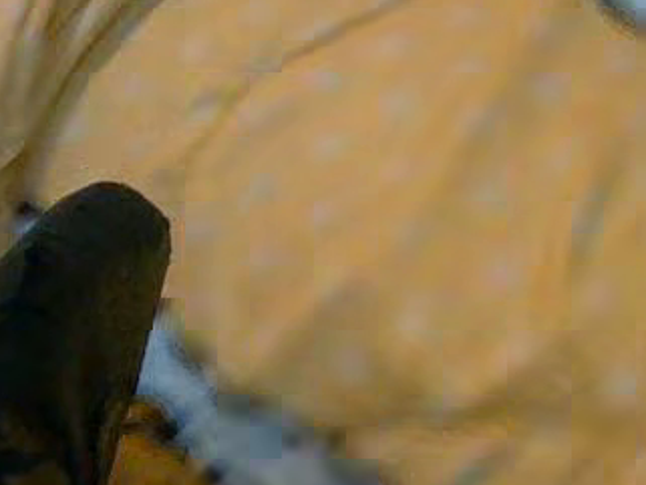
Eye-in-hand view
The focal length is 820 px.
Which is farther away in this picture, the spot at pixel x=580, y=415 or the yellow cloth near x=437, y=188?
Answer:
My answer is the yellow cloth near x=437, y=188.
